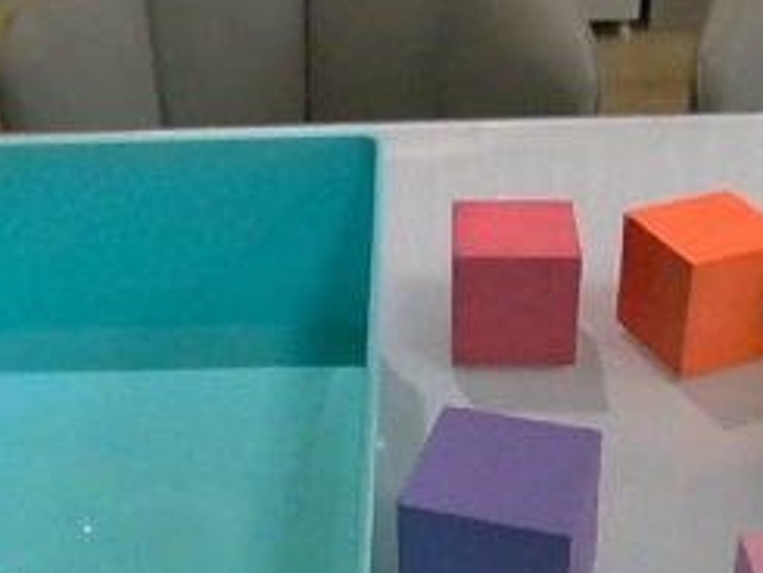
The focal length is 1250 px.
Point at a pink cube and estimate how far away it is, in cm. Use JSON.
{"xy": [518, 263], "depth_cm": 55.6}
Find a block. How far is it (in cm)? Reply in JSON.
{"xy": [499, 502], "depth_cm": 40.0}
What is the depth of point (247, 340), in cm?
60.6
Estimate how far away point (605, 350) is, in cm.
60.2
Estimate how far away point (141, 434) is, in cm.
54.7
